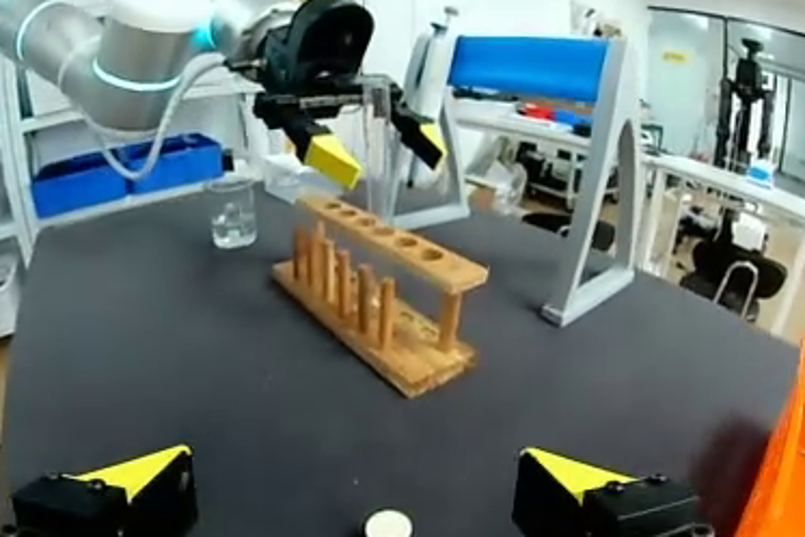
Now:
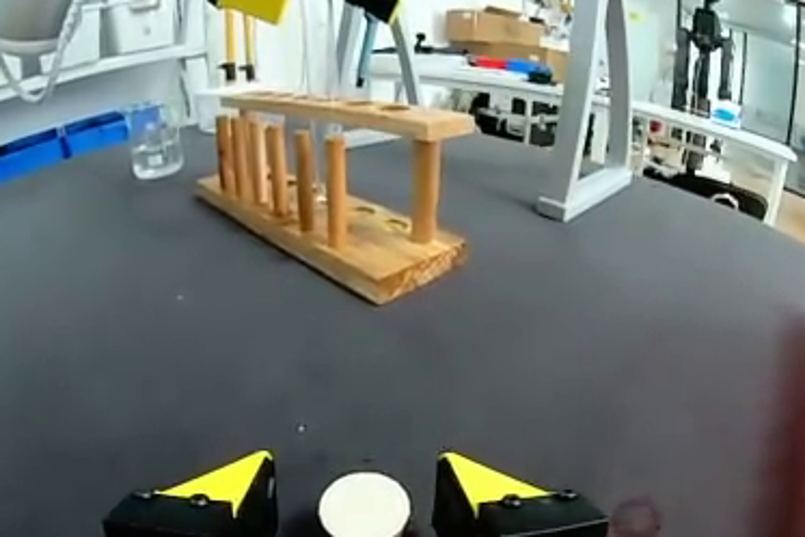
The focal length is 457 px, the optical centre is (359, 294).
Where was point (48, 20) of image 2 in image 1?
[145, 116]
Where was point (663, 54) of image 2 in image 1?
[709, 99]
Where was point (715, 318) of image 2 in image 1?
[658, 420]
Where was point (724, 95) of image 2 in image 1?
[762, 149]
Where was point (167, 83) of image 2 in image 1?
[226, 116]
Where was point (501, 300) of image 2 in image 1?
[495, 400]
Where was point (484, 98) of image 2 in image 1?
[531, 145]
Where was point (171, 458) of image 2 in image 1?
[274, 496]
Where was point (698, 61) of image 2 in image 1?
[739, 112]
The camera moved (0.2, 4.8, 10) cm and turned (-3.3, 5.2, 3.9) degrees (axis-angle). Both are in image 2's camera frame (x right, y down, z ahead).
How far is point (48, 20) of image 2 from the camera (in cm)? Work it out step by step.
In image 1: (145, 116)
Lens distortion: too large to triangulate
Depth by eye ≈ 28.0 cm
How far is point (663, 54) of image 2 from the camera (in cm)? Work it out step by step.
In image 1: (709, 99)
Lens distortion: too large to triangulate
Depth by eye ≈ 410.6 cm
